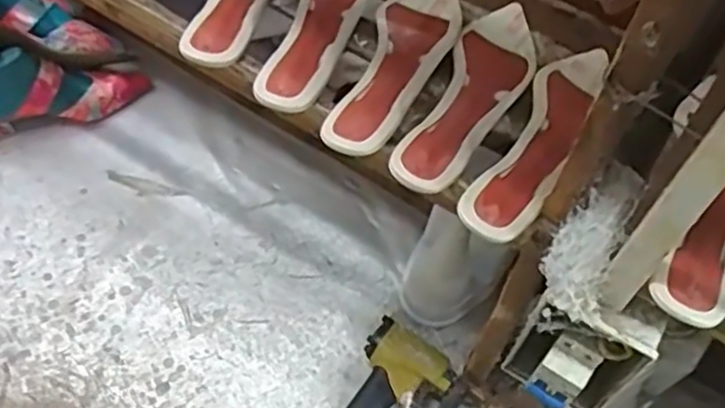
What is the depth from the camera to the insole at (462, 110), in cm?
59.8
